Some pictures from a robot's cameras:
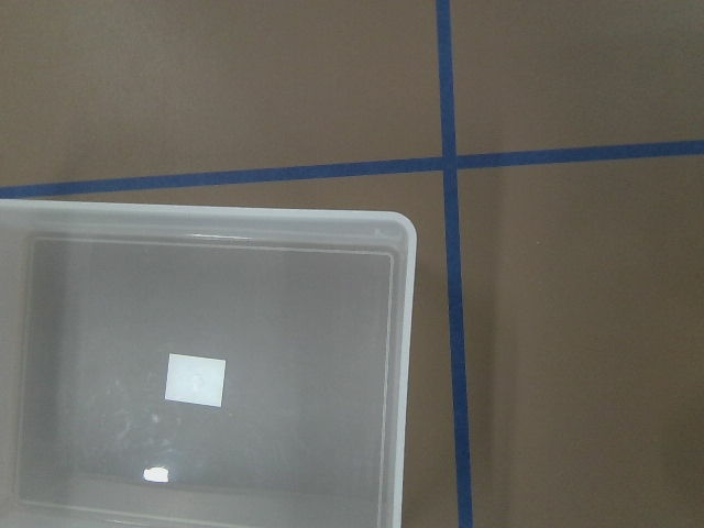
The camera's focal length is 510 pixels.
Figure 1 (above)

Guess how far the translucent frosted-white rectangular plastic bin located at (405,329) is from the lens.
The translucent frosted-white rectangular plastic bin located at (405,329) sits about 27.5 centimetres away.

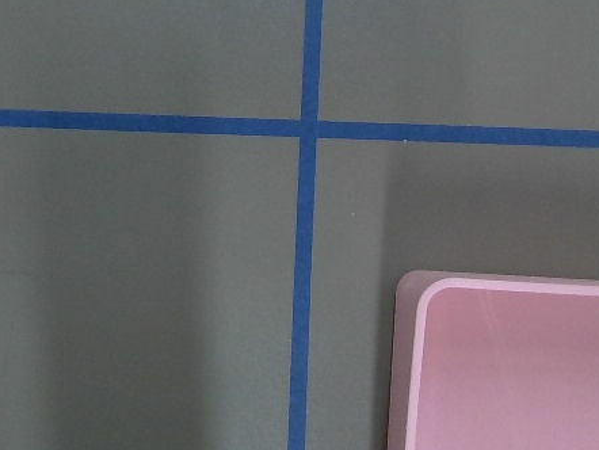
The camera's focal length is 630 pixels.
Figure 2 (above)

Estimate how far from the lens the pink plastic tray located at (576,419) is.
37.7 centimetres.

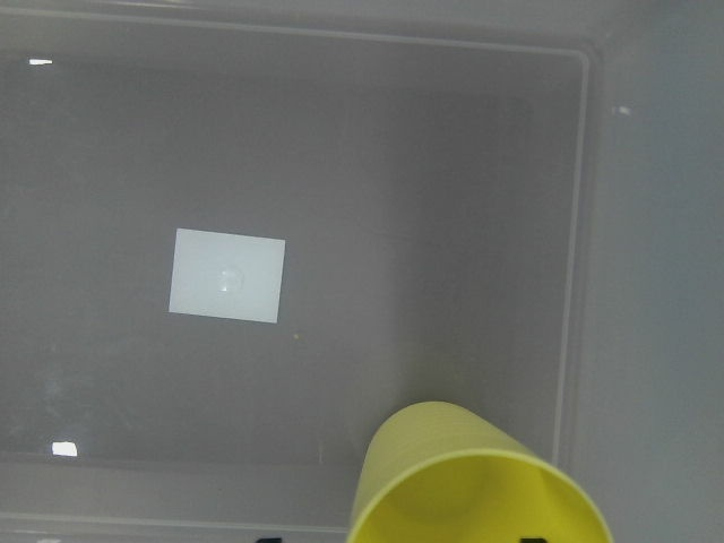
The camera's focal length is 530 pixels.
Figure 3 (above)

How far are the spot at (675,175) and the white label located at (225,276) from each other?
Looks like 19.6 centimetres.

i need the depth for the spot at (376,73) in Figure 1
It's about 38.3 centimetres away.

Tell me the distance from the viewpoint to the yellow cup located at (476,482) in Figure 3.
I'd say 21.9 centimetres.

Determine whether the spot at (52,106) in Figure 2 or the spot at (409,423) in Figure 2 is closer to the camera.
Should be the spot at (409,423) in Figure 2.

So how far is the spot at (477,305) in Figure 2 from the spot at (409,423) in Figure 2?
My estimate is 12.1 centimetres.

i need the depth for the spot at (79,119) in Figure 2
It's about 36.1 centimetres away.

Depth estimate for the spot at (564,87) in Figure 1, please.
Roughly 36.6 centimetres from the viewpoint.

